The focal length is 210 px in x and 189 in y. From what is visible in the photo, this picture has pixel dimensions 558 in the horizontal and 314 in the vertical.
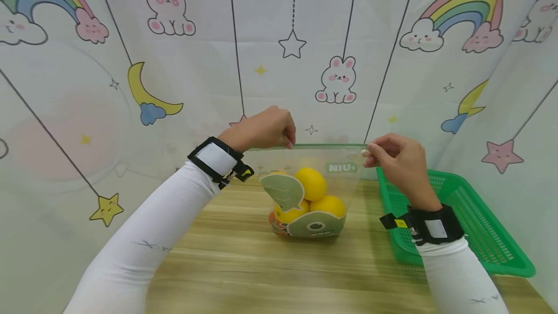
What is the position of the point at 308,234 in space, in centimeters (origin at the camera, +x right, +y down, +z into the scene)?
(6.5, 21.8, 54.2)

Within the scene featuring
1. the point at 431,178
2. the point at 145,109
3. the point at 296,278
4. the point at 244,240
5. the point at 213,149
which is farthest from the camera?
the point at 431,178

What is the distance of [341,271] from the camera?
499 millimetres

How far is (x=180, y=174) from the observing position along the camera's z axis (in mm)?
289

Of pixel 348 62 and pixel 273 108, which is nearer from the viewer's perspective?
pixel 273 108

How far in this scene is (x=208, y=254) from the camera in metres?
0.52

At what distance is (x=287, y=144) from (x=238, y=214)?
1.123 feet

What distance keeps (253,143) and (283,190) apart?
0.572ft

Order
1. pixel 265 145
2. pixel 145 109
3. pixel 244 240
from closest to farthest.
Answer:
1. pixel 265 145
2. pixel 244 240
3. pixel 145 109

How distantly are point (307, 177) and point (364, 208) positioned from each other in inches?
11.80

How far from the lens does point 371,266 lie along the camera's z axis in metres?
0.52

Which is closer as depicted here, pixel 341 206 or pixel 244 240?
pixel 341 206

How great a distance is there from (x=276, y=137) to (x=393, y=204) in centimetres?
40.2

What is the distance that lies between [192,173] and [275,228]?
355mm

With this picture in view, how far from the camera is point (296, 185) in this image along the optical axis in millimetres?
460

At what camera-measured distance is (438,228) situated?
0.32 m

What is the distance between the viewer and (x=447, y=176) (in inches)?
27.14

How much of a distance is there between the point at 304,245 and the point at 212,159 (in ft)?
1.30

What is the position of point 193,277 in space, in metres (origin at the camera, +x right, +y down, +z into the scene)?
(-0.197, 0.297, 0.473)

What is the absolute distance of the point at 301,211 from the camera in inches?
19.24

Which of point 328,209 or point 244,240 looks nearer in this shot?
point 328,209

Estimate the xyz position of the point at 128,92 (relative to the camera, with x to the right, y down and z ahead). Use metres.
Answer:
(-0.408, -0.188, 0.565)

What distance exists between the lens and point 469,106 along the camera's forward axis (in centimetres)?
62.4
